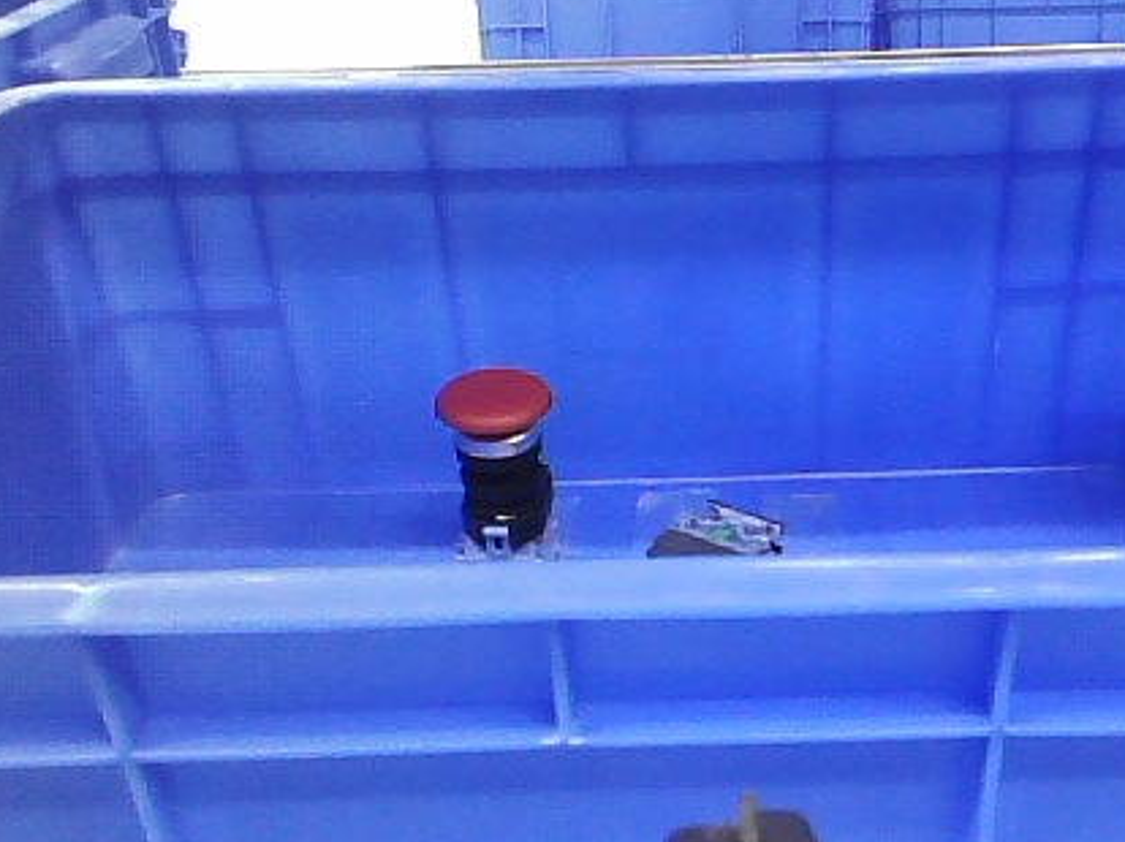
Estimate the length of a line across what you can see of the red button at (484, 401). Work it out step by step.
Physical size ≈ 3.8 cm
Edges: (436, 401), (552, 401)
Apparent size = 552 - 436 = 116 px
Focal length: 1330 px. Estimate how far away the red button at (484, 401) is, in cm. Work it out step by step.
Depth = focal length · physical size / apparent size = 1330 · 3.8 / 116 = 43.6 cm
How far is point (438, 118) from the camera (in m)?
0.460
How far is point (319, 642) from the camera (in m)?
0.202
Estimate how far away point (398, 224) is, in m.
0.480
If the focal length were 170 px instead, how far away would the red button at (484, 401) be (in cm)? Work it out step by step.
Depth = focal length · physical size / apparent size = 170 · 3.8 / 116 = 5.6 cm
